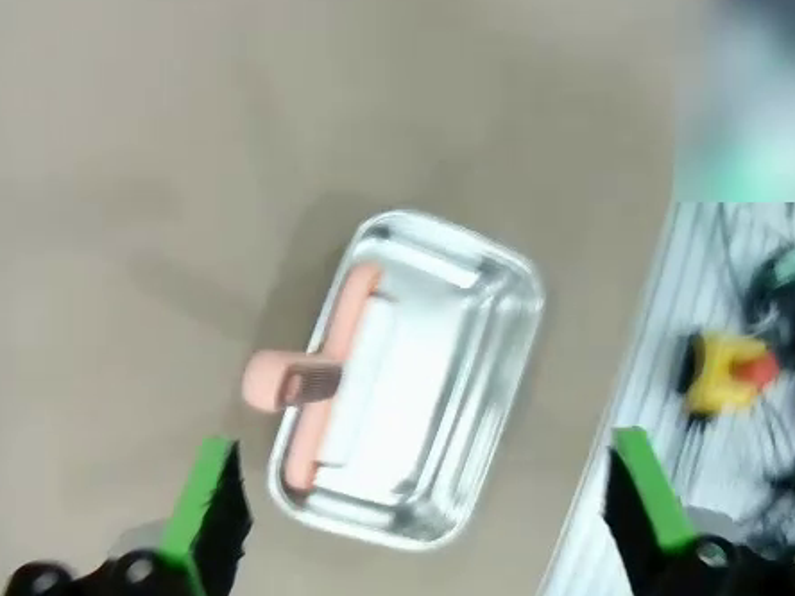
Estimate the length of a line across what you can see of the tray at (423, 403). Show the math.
Actual span: about 19.3 cm
Edges: (354, 536), (461, 227)
Apparent span = sqrt((461 - 354)^2 + (536 - 227)^2) = 327 px
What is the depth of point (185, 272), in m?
0.39
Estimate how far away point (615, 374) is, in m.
0.48
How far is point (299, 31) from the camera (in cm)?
40.7
